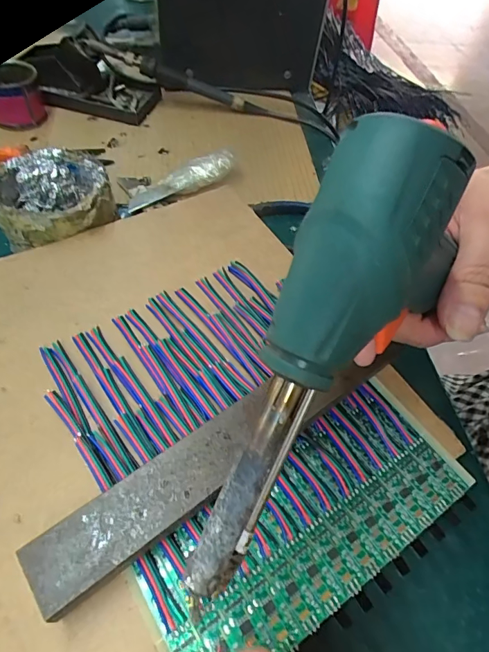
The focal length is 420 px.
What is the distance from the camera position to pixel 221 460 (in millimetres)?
193

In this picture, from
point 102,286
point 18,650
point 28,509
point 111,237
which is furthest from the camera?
point 111,237

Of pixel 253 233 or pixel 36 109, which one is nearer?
pixel 253 233

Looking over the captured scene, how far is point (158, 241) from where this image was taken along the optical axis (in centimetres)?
30.8

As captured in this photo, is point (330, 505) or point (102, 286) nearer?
point (330, 505)

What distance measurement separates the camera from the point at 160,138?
44.5cm

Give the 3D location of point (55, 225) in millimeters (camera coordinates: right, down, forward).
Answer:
(-135, -71, 297)

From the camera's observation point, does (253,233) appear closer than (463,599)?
No

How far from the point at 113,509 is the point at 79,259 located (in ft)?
0.593

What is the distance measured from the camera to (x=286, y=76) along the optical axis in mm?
529

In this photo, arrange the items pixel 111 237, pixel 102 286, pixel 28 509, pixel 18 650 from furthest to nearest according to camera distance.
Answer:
1. pixel 111 237
2. pixel 102 286
3. pixel 28 509
4. pixel 18 650

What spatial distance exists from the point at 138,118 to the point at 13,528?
16.61 inches

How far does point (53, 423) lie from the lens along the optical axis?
22.1cm

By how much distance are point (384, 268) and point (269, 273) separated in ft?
0.581

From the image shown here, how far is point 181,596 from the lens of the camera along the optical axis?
0.178 m

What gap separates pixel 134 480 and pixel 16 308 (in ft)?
0.488

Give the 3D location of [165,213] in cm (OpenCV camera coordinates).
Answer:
(-6.2, -8.9, 32.9)

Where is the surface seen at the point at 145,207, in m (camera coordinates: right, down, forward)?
(-0.090, -0.108, 0.378)

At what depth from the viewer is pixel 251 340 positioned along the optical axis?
0.254 metres

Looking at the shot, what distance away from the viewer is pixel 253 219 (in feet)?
1.078

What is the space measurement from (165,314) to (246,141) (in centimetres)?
27.6

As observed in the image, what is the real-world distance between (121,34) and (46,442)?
577mm

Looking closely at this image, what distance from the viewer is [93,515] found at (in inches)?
6.94
